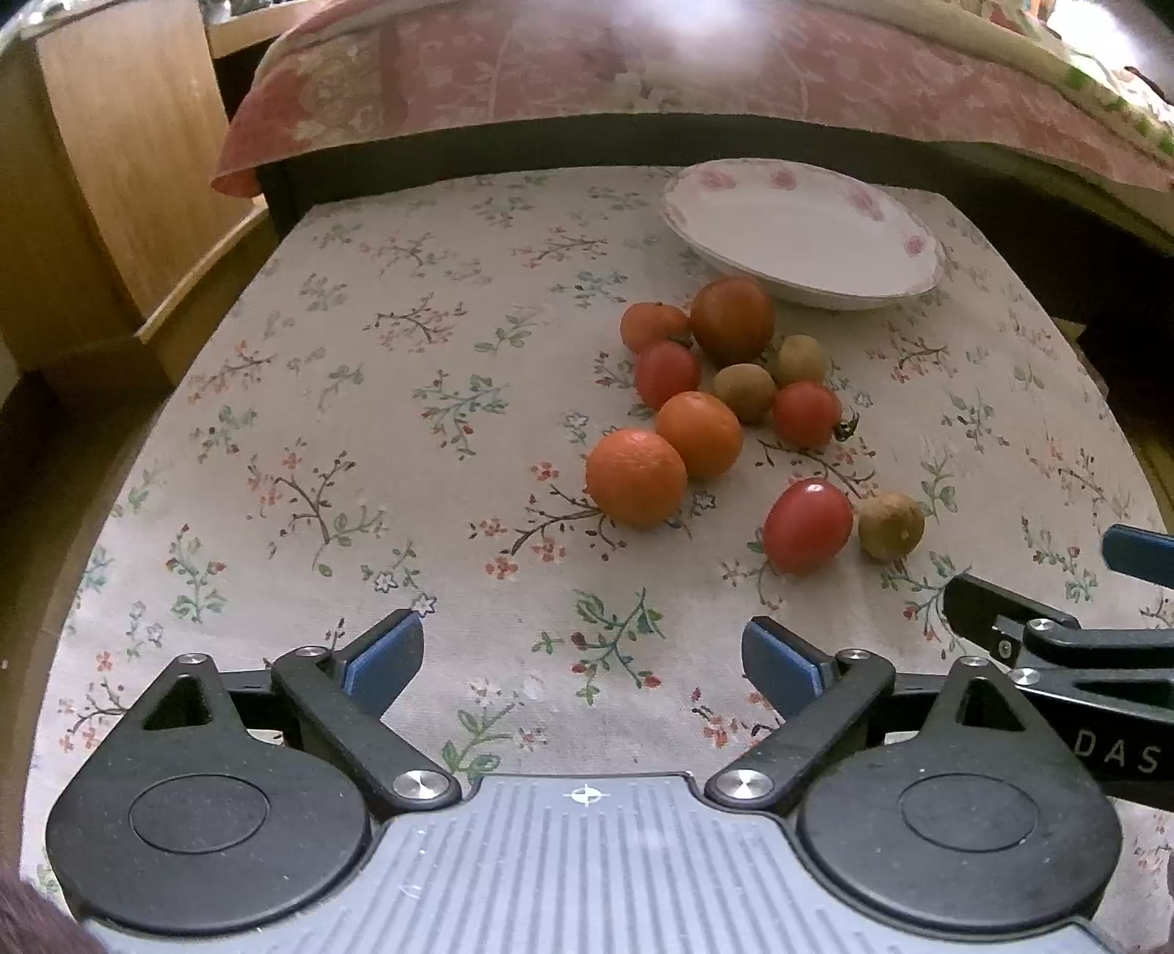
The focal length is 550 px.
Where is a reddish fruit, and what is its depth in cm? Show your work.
Pixel: (646, 323)
Endpoints: (620, 332), (686, 315)
Span in pixels = sqrt((686 - 620)^2 + (332 - 315)^2) = 68 px
Actual span: about 3.2 cm
Distance = focal length * actual span / span in pixels = 550 * 3.2 / 68 = 25.9 cm
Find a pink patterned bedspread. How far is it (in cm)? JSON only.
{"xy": [365, 71], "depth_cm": 32.0}
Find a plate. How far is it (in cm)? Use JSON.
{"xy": [821, 236], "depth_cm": 31.7}
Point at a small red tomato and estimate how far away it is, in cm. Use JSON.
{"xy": [666, 365], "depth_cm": 22.7}
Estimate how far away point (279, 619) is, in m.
0.184
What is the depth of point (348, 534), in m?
0.207
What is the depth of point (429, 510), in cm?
21.4
